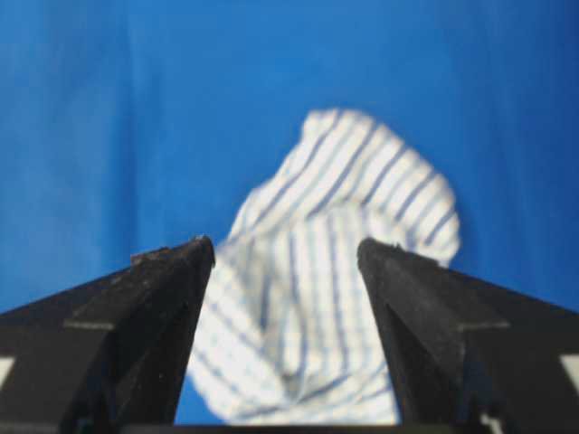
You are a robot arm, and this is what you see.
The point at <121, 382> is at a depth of 8.9 cm.
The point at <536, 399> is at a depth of 7.7 cm.
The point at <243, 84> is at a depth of 43.9 cm.
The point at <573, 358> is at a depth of 7.9 cm.
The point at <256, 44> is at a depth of 44.6 cm.
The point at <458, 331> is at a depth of 9.0 cm.
